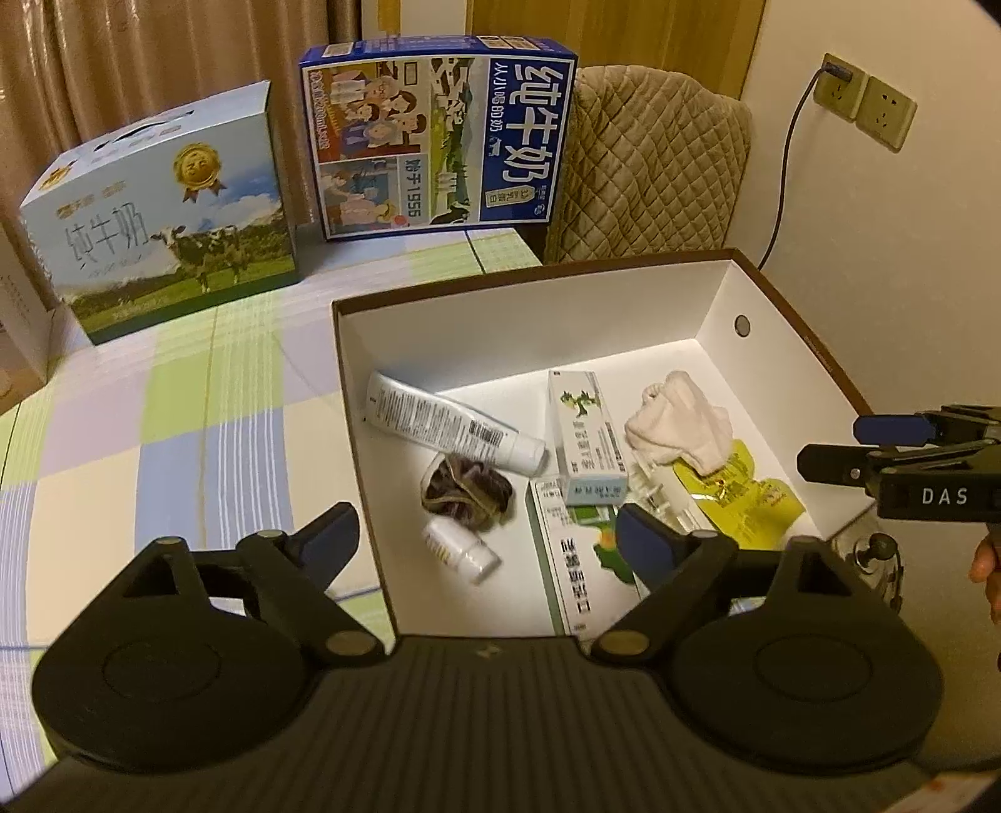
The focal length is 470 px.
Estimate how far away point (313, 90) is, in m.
0.36
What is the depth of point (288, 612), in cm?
6.7
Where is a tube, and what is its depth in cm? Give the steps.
Pixel: (411, 413)
Edges: (367, 395), (542, 463)
Span in the image = √((542 − 367)² + (463 − 395)²) = 188 px
True span ≈ 14.1 cm
Distance = focal length × true span / span in the image = 470 × 14.1 / 188 = 35.2 cm
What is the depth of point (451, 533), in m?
0.29
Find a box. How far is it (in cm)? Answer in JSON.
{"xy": [429, 134], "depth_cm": 42.5}
